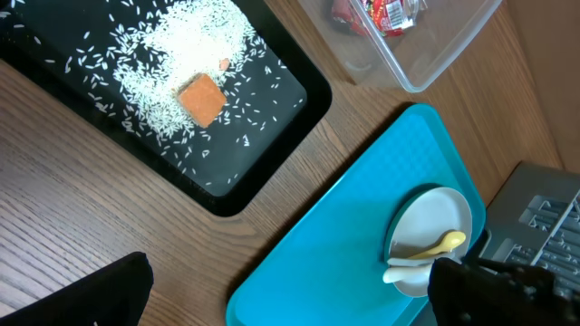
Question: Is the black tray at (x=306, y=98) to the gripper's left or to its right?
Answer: right

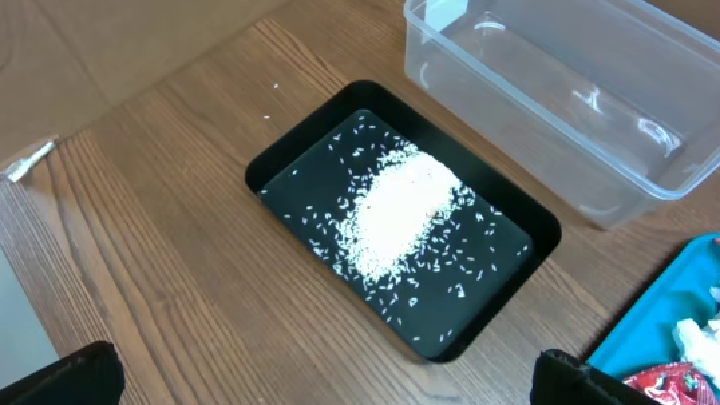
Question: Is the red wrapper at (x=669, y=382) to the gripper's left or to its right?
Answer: right

